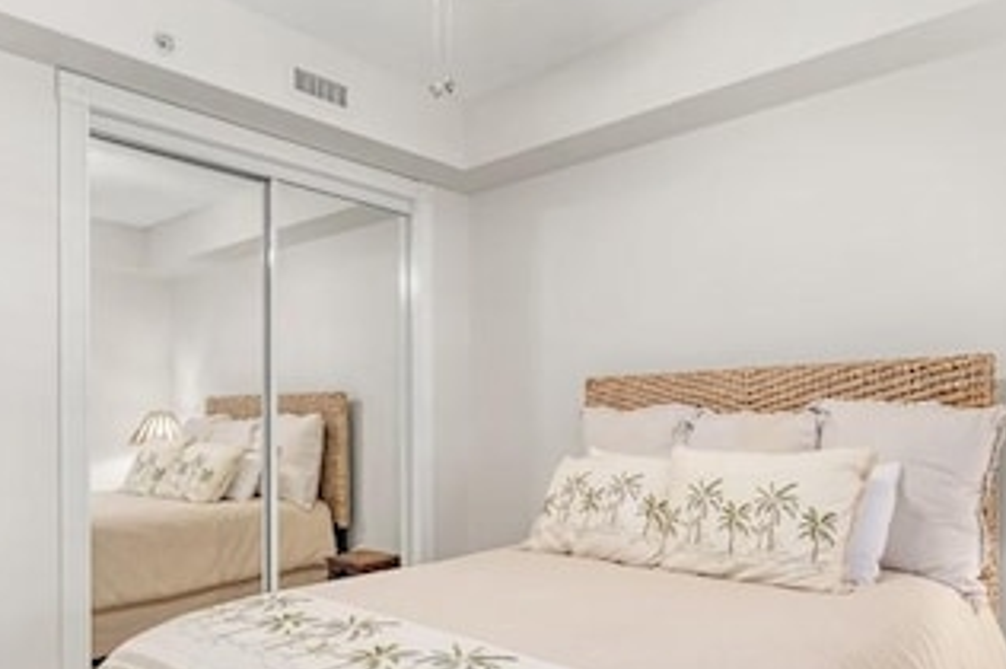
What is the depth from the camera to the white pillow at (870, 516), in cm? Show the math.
Edges: (886, 462), (857, 585)
Real span across the view ≈ 35.9 cm
Apparent span = √((886 - 857)² + (585 - 462)²) = 126 px
Focal length ≈ 780 px
Distance = focal length × real span / apparent span = 780 × 35.9 / 126 = 222.2 cm
